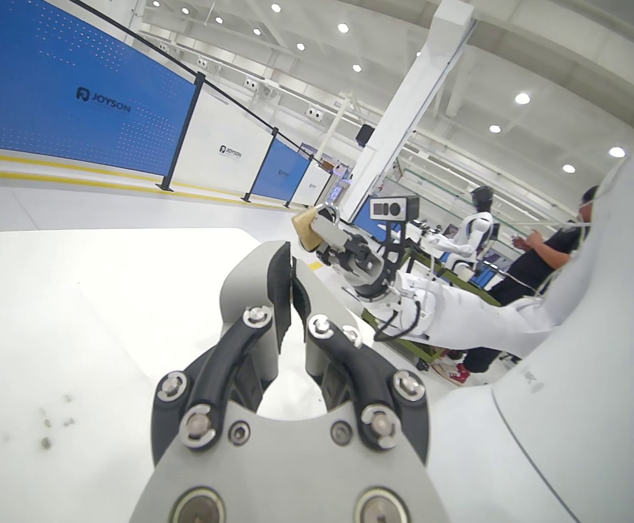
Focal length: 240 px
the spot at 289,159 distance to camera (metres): 4.14
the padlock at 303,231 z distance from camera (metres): 0.29
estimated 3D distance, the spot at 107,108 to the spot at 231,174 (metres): 1.68
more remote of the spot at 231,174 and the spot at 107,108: spot at 231,174
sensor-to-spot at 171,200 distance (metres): 2.23
